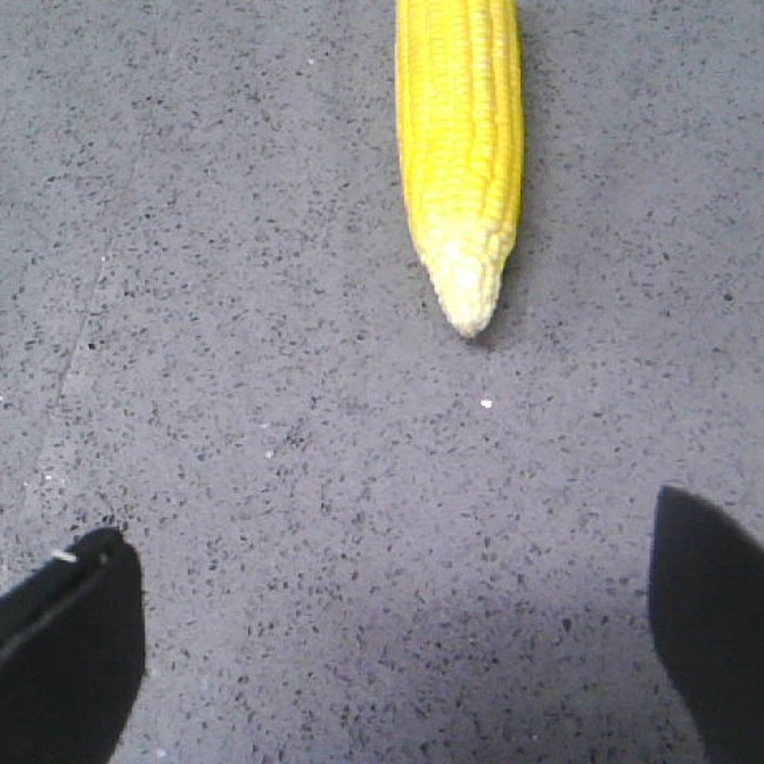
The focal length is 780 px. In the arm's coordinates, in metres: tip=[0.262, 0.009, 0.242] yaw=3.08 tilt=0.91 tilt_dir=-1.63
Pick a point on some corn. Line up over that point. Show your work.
Corn: at (457, 46)
Spot straight below the gripper: (414, 710)
Offset right in the picture ≈ 0.024 m
Offset up in the picture ≈ 0.221 m
Picture right, in the arm's axes = (cos(yaw), sin(yaw)) = (cos(3.08), sin(3.08)) = (-0.998, 0.062)
Picture up, in the arm's axes = (-sin(yaw), cos(yaw)) = (-0.062, -0.998)
Move = offset right × picture right + offset up × picture up = 0.024 × (-0.998, 0.062) + 0.221 × (-0.062, -0.998) = (-0.038, -0.219) m
New position = tip + move = (0.262, 0.009) + (-0.038, -0.219) = (0.224, -0.210) m
Distance to move = √((-0.038)² + (-0.219)²) = 0.222 m
Lined up to begin with (within 0.02 m)? 0.222 ≥ 0.02, so no
